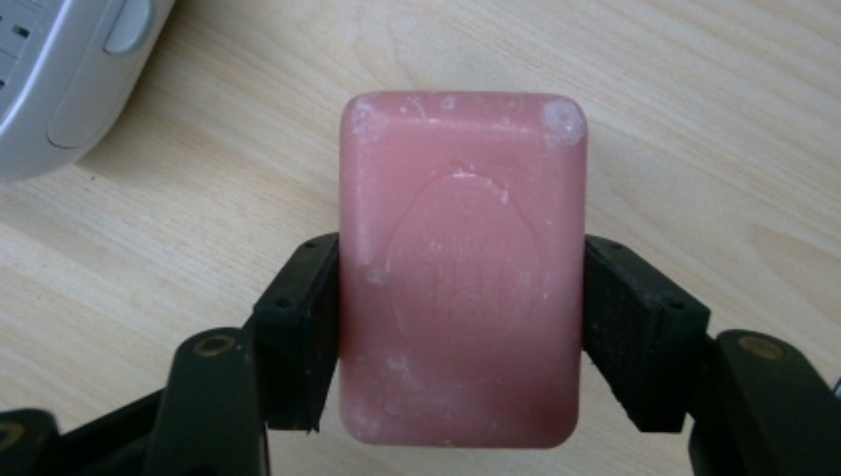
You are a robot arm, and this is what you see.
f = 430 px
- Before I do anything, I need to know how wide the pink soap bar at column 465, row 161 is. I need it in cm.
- 4.9 centimetres.
